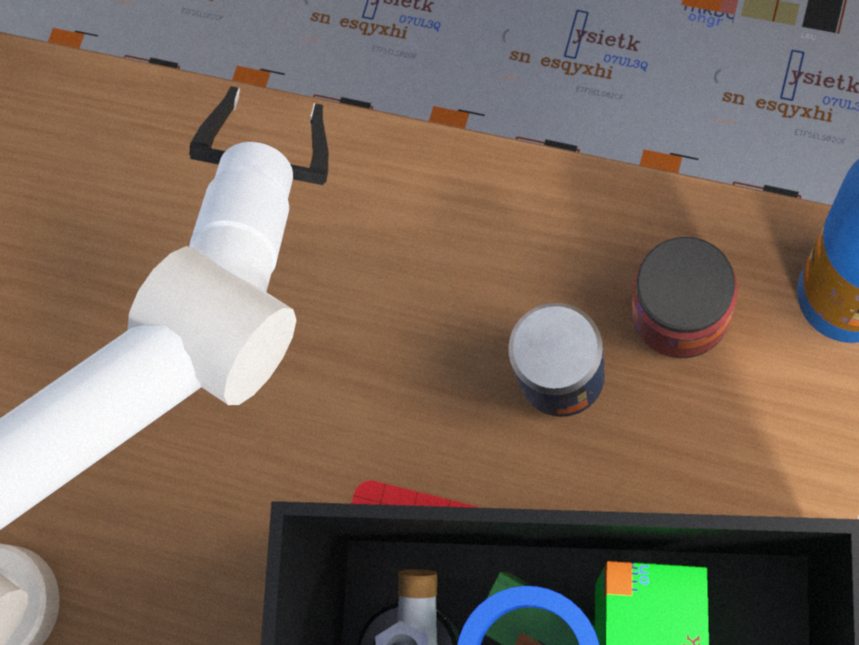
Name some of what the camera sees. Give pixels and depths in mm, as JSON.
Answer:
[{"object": "jar", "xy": [684, 297], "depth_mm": 1021}]

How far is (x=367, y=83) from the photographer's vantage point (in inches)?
86.48

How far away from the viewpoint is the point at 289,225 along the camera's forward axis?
1.191 meters

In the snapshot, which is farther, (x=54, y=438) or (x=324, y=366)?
(x=324, y=366)

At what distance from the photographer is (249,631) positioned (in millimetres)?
1105

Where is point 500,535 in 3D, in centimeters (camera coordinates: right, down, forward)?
(5.4, 16.2, 98.4)

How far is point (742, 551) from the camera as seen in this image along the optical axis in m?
1.027

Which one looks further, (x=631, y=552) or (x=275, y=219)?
(x=631, y=552)

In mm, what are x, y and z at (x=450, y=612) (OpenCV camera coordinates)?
(17, 243, 1080)

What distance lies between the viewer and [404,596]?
0.992 m

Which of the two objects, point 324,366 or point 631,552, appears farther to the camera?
point 324,366

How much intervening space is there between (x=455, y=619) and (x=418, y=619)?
0.317 feet

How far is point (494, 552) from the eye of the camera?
1086mm

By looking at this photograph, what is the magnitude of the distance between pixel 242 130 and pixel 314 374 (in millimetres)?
249

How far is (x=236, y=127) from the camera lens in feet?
4.014

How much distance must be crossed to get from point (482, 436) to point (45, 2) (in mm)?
1575

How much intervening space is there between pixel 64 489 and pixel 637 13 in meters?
1.374

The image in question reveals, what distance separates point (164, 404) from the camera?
0.869 m
